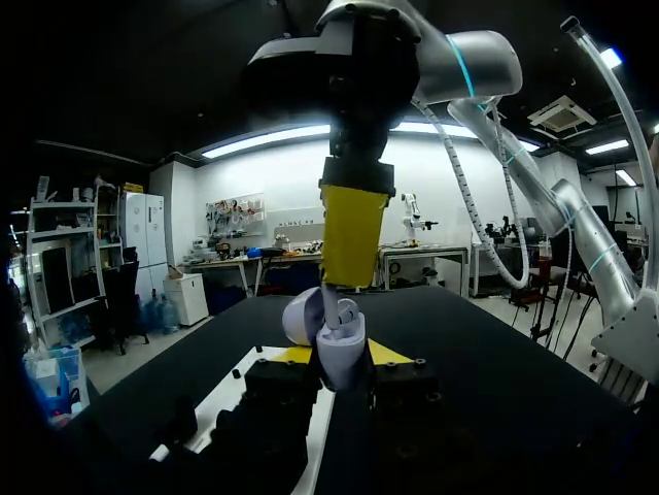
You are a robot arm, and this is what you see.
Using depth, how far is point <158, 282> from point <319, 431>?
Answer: 3.5 m
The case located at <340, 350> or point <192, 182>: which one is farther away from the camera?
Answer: Point <192, 182>
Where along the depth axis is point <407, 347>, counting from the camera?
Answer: 0.3 m
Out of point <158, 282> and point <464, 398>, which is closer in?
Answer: Point <464, 398>
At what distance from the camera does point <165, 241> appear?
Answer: 2.6 m
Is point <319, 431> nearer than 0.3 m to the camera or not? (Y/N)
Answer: Y
